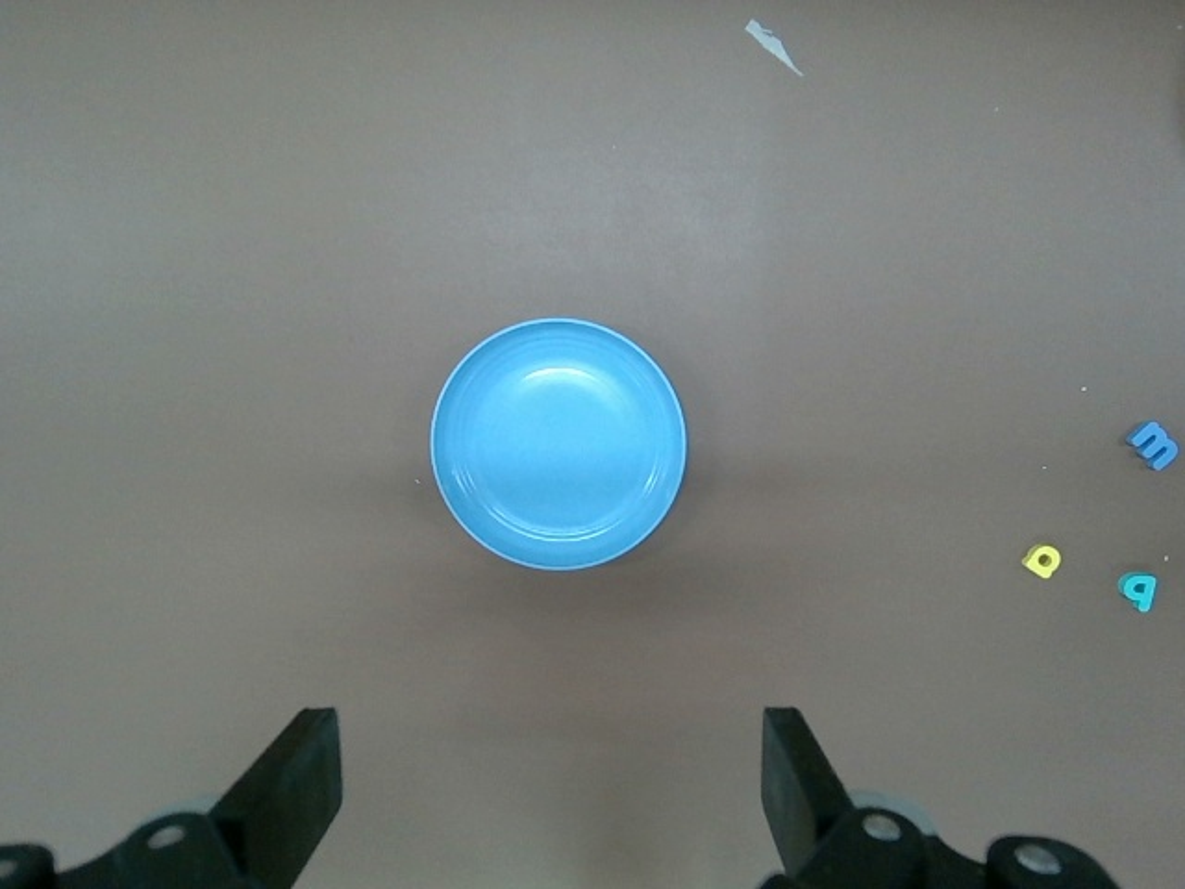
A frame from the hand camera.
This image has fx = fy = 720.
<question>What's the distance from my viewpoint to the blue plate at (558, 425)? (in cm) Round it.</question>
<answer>57</answer>
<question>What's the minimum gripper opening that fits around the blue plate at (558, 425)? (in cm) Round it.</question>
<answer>20</answer>
